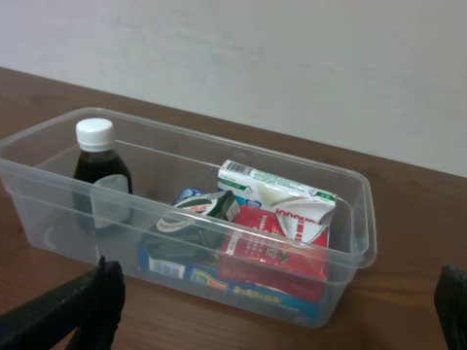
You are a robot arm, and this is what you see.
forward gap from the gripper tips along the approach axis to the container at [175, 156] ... 25.5 centimeters.
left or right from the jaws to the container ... Left.
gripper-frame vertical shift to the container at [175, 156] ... Down 5.7 centimeters.
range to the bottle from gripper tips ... 25.2 centimeters.
